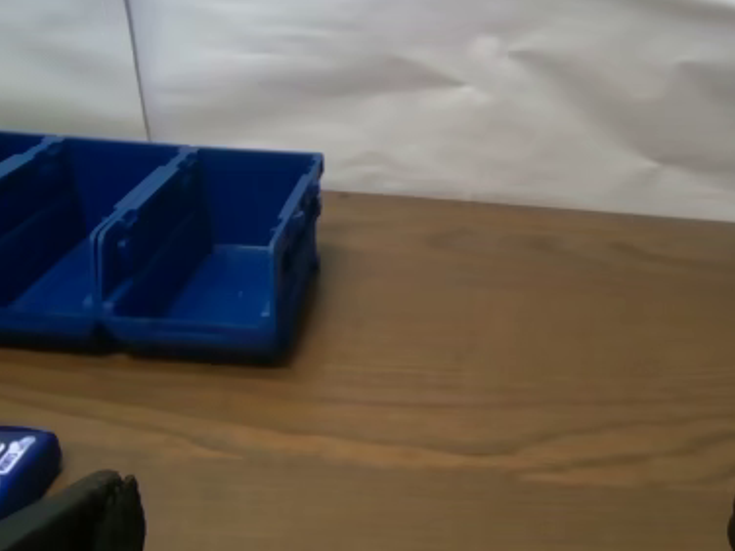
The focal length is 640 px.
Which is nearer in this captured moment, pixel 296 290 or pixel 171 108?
pixel 296 290

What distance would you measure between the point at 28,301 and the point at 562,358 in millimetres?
350

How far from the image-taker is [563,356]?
0.40 m

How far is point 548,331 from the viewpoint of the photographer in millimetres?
426

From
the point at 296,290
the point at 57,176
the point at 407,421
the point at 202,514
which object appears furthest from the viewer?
the point at 57,176

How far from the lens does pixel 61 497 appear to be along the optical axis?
0.282 feet

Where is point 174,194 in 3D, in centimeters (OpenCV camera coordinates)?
(-12.5, -5.3, 44.1)

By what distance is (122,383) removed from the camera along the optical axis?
37.9cm

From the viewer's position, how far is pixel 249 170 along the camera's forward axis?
19.19 inches

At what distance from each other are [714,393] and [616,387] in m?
0.06

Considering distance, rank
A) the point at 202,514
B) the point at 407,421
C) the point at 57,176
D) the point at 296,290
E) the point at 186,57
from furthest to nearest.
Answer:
the point at 186,57, the point at 57,176, the point at 296,290, the point at 407,421, the point at 202,514

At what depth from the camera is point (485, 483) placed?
0.31 metres

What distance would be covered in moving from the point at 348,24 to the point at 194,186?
18.9 cm

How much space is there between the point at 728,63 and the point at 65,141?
52.0cm

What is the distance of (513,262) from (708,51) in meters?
0.24

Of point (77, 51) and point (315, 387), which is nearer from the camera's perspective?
point (315, 387)

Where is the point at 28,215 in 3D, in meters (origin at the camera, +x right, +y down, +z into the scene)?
(-0.225, -0.040, 0.458)

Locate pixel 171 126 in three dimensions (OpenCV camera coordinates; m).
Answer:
(-0.174, -0.134, 0.600)

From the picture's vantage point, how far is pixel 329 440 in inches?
13.35

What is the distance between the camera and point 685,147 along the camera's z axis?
0.54m

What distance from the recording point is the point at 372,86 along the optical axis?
1.819 feet

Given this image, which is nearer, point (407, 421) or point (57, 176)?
point (407, 421)

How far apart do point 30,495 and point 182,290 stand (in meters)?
0.18
